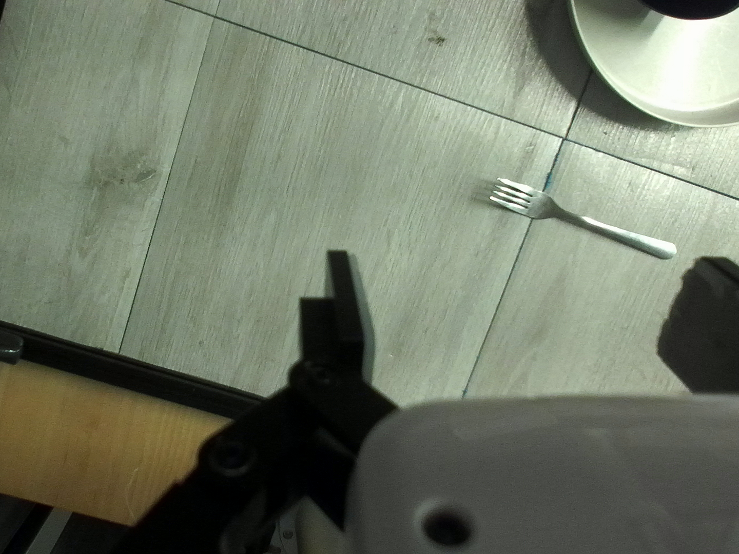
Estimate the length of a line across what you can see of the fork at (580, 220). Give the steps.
Real span: about 17.2 cm
Opposite edges: (496, 189), (674, 255)
Span in the image = sqrt((674 - 496)^2 + (255 - 189)^2) = 190 px
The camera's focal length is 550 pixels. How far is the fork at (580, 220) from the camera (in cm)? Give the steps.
Distance from the camera = focal length * real span / span in the image = 550 * 17.2 / 190 = 49.8 cm
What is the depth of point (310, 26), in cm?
44.2
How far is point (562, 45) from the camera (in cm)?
45.3
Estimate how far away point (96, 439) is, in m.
0.498
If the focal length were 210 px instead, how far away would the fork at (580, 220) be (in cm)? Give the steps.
Distance from the camera = focal length * real span / span in the image = 210 * 17.2 / 190 = 19.0 cm
